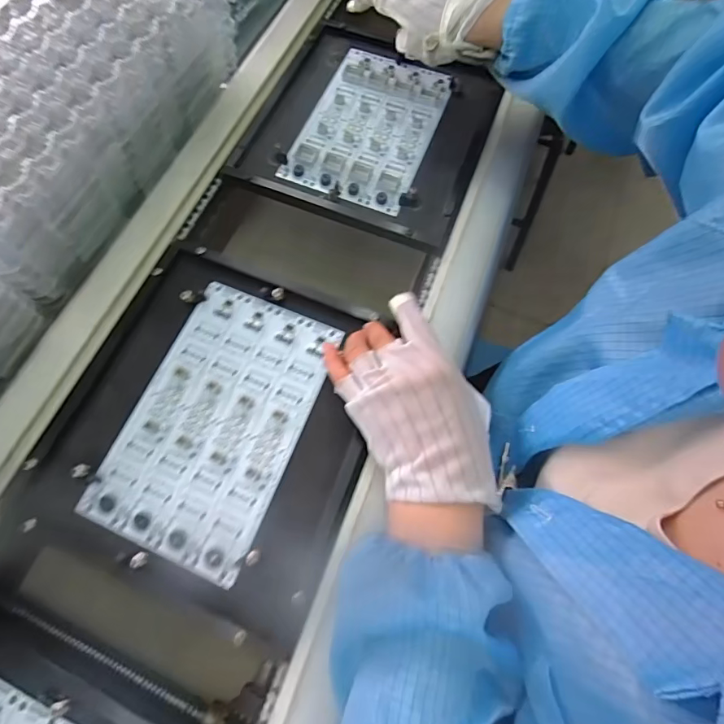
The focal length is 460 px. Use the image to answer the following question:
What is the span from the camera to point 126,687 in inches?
14.29

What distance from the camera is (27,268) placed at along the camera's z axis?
0.333 m

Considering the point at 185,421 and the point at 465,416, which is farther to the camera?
the point at 185,421

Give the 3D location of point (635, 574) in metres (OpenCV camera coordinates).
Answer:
(0.116, 0.090, 0.221)

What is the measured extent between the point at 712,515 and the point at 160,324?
383 mm

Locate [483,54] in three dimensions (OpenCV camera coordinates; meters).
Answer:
(0.111, -0.284, 0.414)

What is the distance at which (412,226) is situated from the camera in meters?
0.439

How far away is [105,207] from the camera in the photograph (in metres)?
0.374

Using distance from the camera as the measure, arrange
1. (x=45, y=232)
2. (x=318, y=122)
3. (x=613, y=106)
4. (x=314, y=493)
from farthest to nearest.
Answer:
(x=314, y=493), (x=318, y=122), (x=613, y=106), (x=45, y=232)

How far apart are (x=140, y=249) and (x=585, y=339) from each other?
37.4cm

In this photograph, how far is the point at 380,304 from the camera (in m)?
0.504

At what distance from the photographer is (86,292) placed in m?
0.389

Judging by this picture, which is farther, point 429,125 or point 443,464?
point 429,125

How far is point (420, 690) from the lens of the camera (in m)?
0.260

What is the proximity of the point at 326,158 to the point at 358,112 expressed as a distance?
0.080 metres

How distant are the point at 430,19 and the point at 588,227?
4.042ft

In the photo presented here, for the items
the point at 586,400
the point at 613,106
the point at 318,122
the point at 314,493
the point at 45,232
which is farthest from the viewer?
the point at 314,493

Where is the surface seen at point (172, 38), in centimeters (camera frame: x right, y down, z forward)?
(-17.5, -29.7, 38.5)

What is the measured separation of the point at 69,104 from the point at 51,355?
21.1 centimetres

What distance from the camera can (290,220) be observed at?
553mm

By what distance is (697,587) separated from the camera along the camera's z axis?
0.656 feet

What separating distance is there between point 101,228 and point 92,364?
120mm

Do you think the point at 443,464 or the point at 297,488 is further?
the point at 297,488
